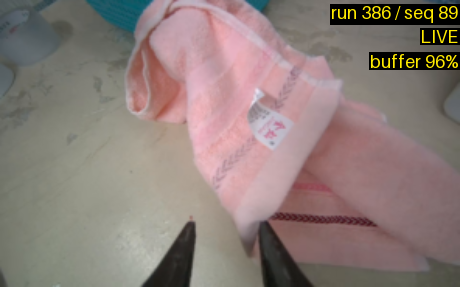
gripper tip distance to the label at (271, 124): 7 centimetres
